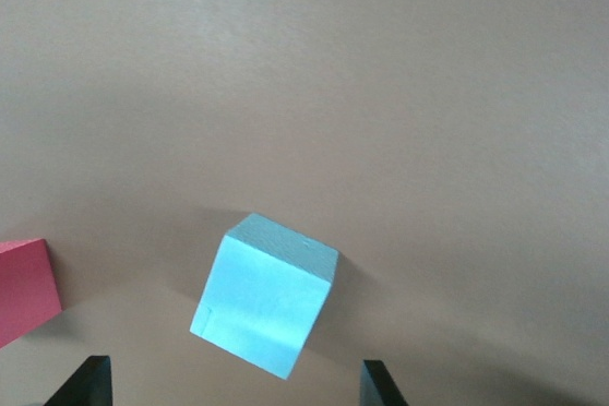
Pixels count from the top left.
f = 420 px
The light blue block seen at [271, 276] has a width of 0.06 metres.
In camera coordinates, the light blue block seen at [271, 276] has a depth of 0.21 metres.
